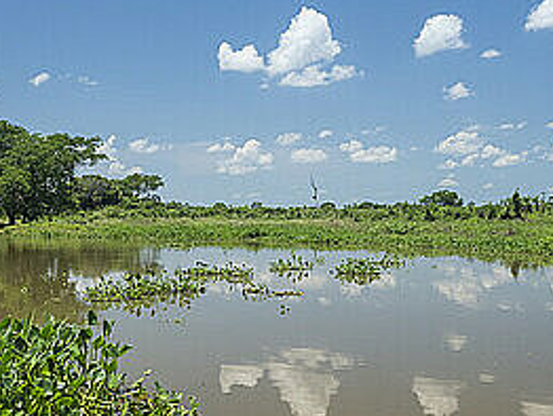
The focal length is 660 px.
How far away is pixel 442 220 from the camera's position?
195 ft

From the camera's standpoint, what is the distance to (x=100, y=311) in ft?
47.5

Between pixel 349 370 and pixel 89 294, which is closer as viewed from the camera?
pixel 349 370

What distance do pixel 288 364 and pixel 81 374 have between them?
13.5ft

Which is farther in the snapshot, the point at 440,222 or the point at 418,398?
the point at 440,222

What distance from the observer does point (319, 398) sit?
840cm

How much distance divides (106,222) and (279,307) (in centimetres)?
4579

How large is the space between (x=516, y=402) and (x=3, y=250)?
29433 mm

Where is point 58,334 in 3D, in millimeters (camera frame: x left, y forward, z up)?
(2404, 6940, -1399)

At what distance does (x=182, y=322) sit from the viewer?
13.4 m

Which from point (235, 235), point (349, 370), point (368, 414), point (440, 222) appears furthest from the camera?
point (440, 222)

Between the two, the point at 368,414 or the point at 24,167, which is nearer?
the point at 368,414

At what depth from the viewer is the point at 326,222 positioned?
6109 cm

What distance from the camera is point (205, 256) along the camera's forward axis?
105 feet

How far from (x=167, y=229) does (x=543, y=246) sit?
2535cm

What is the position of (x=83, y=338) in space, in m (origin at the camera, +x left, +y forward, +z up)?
(2.06, 6.76, -1.40)

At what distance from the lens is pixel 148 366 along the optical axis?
377 inches

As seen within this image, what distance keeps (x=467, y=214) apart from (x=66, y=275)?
46351 millimetres

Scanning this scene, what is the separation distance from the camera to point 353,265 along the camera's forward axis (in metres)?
25.8

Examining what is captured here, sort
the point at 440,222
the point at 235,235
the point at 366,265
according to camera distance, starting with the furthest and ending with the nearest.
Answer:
the point at 440,222 → the point at 235,235 → the point at 366,265

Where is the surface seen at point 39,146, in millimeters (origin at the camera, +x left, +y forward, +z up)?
(21986, 59294, 5726)

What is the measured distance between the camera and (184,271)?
23244 millimetres

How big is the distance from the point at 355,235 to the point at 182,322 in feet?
116
